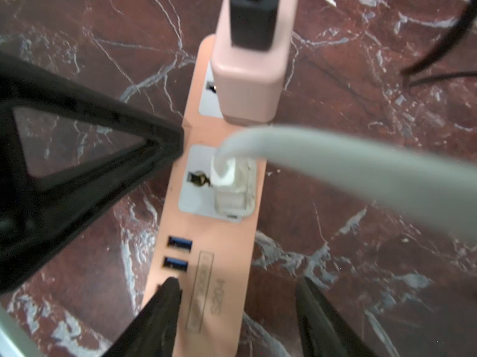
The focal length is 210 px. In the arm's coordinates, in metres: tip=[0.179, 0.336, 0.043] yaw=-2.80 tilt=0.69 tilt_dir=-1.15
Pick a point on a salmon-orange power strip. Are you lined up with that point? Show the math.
Salmon-orange power strip: at (218, 244)
Where the gripper would land if it went straight down: (238, 286)
Gap right in the picture ~ -0.011 m
Gap up in the picture ~ 0.018 m
Picture right, in the arm's axes = (cos(yaw), sin(yaw)) = (cos(-2.80), sin(-2.80)) = (-0.942, -0.335)
Picture up, in the arm's axes = (-sin(yaw), cos(yaw)) = (0.335, -0.942)
Move = gap right * picture right + gap up * picture up = -0.011 * (-0.942, -0.335) + 0.018 * (0.335, -0.942) = (0.016, -0.013) m
New position = tip + move = (0.179, 0.336) + (0.016, -0.013) = (0.195, 0.323) m
Length of the move = sqrt(0.016**2 + (-0.013)**2) = 0.021 m
Lined up (within 0.02 m)? 0.021 >= 0.02, so no
